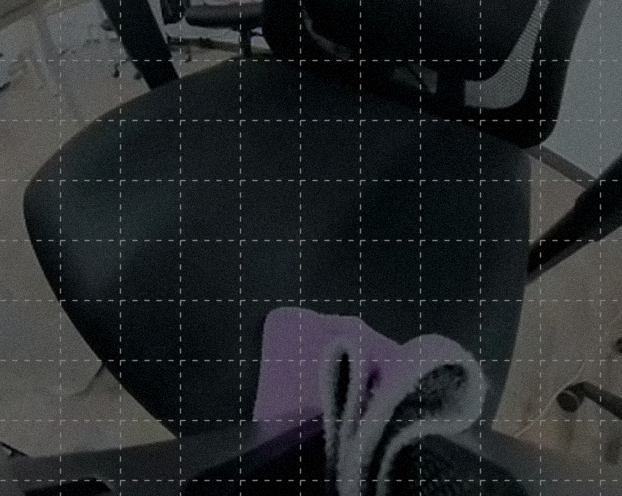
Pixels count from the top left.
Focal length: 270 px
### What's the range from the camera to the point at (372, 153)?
It's roughly 25.8 centimeters from the lens.

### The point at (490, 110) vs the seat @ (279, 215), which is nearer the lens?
The seat @ (279, 215) is nearer.

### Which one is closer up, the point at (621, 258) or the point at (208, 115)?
Closer: the point at (208, 115)

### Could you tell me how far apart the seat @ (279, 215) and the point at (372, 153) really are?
11.7 centimeters

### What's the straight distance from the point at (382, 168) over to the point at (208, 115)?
They're about 21.0 centimeters apart.

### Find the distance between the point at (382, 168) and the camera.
It's roughly 24.2 centimeters from the lens.

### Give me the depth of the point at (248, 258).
Maybe 18.5 centimeters.

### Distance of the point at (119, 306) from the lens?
That's 17.0 centimeters.

